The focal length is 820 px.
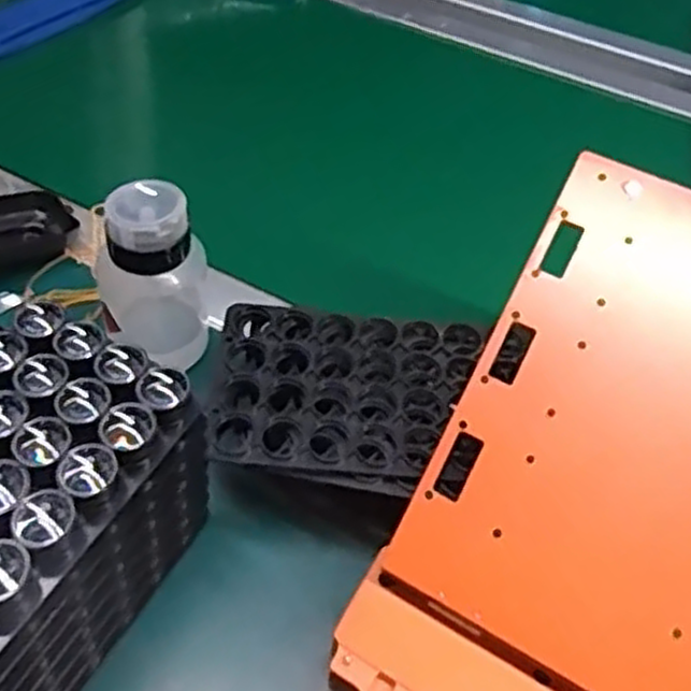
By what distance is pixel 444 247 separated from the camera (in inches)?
36.24

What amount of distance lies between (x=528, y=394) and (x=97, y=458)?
7.77 inches

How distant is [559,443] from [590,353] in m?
0.05

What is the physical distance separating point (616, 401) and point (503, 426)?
54mm

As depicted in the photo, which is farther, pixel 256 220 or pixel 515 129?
pixel 256 220

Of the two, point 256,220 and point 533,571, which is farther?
point 256,220

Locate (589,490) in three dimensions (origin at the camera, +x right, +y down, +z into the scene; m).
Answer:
(0.109, 0.063, 0.384)

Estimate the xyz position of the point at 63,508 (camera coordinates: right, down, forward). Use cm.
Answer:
(-10.7, 6.0, 32.3)

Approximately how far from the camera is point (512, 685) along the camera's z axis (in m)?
0.38

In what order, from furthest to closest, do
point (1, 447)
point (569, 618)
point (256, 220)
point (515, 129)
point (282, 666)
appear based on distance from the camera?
1. point (256, 220)
2. point (515, 129)
3. point (282, 666)
4. point (569, 618)
5. point (1, 447)

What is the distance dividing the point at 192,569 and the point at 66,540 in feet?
0.42

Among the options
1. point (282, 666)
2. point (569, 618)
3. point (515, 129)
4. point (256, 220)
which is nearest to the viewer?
point (569, 618)

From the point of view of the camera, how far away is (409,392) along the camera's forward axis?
441mm

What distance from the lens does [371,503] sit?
0.46 metres

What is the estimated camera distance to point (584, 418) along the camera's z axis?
1.292ft

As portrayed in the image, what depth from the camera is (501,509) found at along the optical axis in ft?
1.27

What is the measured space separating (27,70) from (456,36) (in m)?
0.43

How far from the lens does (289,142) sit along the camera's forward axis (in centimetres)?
91.7

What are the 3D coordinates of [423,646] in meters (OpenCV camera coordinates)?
(0.034, 0.129, 0.386)

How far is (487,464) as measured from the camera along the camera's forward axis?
0.39 meters

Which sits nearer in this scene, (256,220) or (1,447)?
(1,447)

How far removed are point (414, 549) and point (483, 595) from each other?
0.114 ft

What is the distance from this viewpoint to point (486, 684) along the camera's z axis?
379 mm
